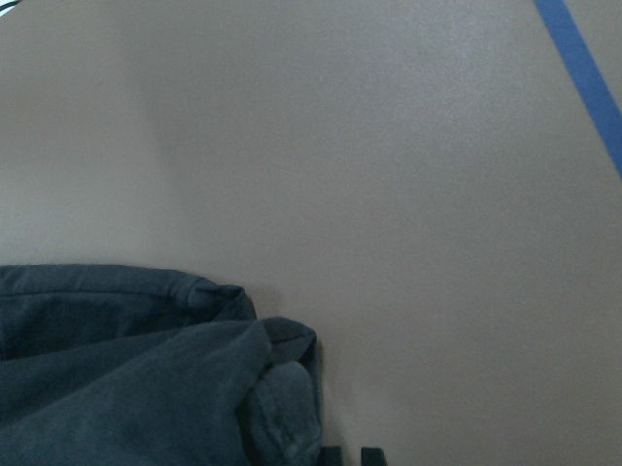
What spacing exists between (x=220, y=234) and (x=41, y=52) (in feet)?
0.546

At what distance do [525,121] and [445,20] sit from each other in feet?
0.187

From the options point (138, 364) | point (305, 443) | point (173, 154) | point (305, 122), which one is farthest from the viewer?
point (173, 154)

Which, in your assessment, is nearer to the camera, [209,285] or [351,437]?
[351,437]

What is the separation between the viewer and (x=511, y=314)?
179 mm

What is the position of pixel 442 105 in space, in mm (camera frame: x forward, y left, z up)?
(194, -56, 55)

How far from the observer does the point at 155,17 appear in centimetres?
24.5

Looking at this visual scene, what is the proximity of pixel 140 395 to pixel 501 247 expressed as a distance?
0.155m

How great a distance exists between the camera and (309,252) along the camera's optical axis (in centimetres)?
20.7

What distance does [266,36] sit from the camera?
223 mm

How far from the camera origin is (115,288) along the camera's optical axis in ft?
0.742

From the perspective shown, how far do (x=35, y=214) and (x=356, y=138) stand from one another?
19.2 centimetres

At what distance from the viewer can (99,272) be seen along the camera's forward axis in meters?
0.232

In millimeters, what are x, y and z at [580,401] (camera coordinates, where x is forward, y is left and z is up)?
(169, -101, -64)

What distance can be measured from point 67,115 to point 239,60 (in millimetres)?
111

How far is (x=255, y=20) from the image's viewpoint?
8.88 inches

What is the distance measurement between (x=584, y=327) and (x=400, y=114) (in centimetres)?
11.3

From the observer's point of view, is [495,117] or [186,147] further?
[186,147]

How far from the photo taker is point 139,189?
0.239m

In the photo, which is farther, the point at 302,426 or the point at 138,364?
the point at 138,364

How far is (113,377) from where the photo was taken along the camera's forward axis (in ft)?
0.618

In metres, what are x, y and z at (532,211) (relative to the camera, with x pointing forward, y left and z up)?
(0.180, -0.088, 0.008)

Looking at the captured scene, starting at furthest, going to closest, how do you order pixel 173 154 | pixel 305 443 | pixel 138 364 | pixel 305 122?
pixel 173 154, pixel 305 122, pixel 138 364, pixel 305 443
